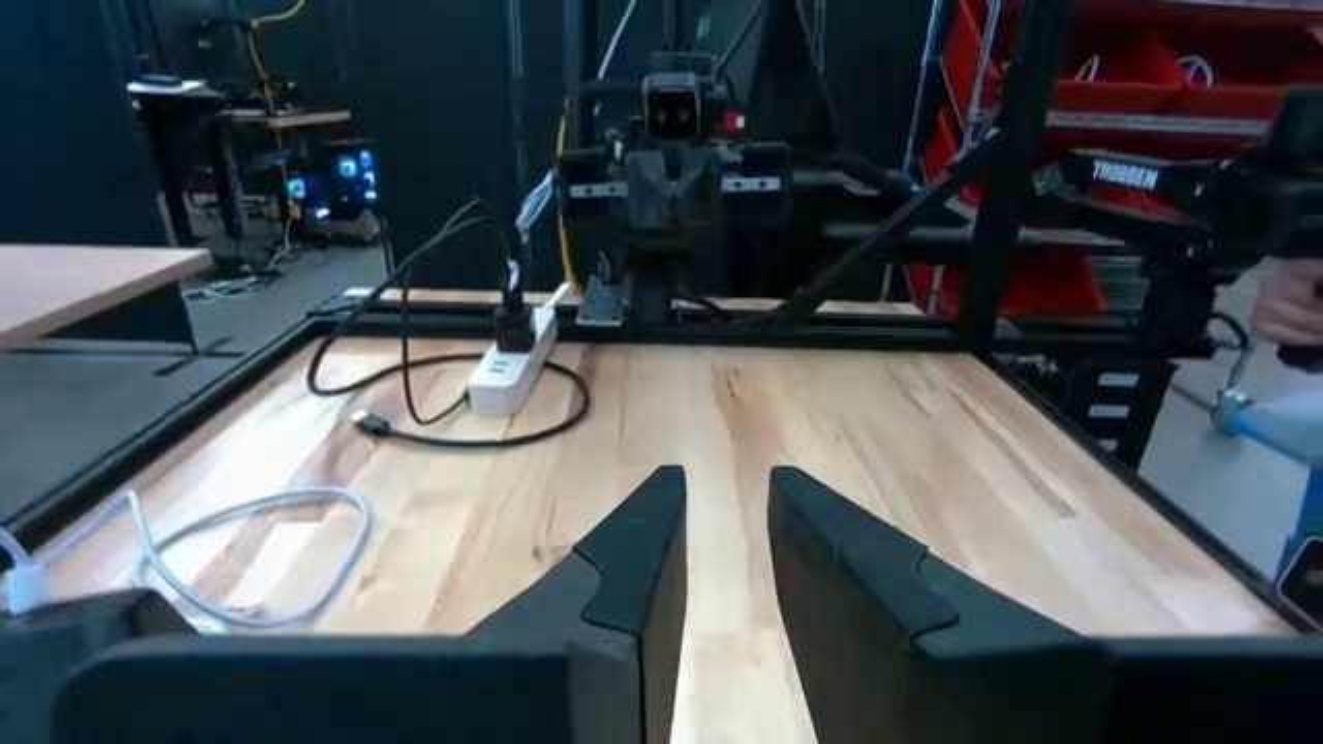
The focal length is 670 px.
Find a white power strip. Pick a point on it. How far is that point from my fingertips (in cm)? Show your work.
Where the fingertips would meet: at (729, 495), depth ≈ 11.0 cm
White power strip: at (503, 379), depth ≈ 57.0 cm
Forward = object depth − fingertip depth = 57.0 − 11.0 = 46.0 cm
Right of the fingertips ≈ -14.9 cm
Down from the fingertips ≈ -1.9 cm
Distance = √(forward² + right² + down²) = √(46.0² + (-14.9)² + (-1.9)²) = 48.4 cm
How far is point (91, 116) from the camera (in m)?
2.517
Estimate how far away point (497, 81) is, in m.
2.398
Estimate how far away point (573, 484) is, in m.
0.478
